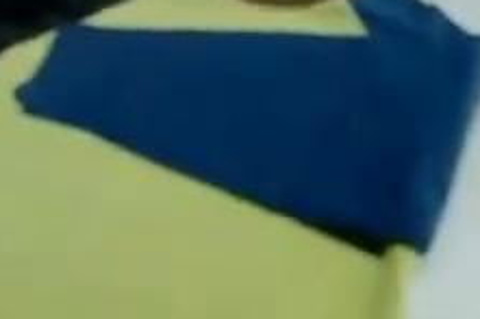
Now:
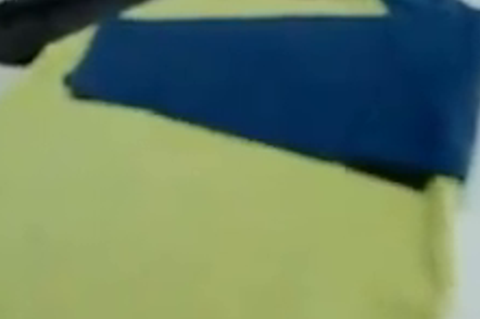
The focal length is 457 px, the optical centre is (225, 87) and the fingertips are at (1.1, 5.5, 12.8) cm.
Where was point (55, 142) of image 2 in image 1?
[1, 161]
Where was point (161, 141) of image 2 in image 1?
[105, 170]
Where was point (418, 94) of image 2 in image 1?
[387, 137]
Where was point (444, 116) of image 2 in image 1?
[413, 166]
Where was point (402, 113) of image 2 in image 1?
[367, 160]
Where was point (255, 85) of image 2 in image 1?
[210, 113]
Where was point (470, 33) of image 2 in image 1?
[456, 65]
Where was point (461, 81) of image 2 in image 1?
[439, 124]
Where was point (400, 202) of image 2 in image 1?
[352, 267]
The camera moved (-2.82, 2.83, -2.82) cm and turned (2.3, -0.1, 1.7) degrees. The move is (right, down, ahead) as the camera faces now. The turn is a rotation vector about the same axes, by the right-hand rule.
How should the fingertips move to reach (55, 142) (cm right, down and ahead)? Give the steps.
In image 1: (1, 161)
Lens distortion: too large to triangulate
Estimated depth ~ 30.8 cm
Right of the camera ~ -12.1 cm
Down from the camera ~ 3.9 cm
From the fingertips = (right, down, depth) - fingertips = (-12.1, 3.9, 30.8) - (1.1, 5.5, 12.8) = (-13.2, -1.6, 18.0) cm
Would closing now pinch that exact spot? no
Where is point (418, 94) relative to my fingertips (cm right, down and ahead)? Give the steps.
In image 1: (387, 137)
Lens distortion: noticeable, but triangulation still works here
Corrected for the turn = (387, 137) rotated by (-2.3, 0.1, -1.7) degrees = (390, 151)
Parallax in y = 151 - 94 = 57 px
Pixels from centre = 151 - 87 = 64 px
Depth = (focal length * move down - pixels from centre * move ahead) / parallax = (457 * 2.83 - 64 * (-2.82)) / 57 = (1293.31 - (-180.48)) / 57 = 1473.79 / 57 = 25.9 cm
Right of the camera ~ 11.6 cm
Down from the camera ~ 0.4 cm
From the fingertips = (right, down, depth) - fingertips = (11.6, 0.4, 25.9) - (1.1, 5.5, 12.8) = (10.5, -5.1, 13.1) cm
Would closing now pinch that exact spot? no
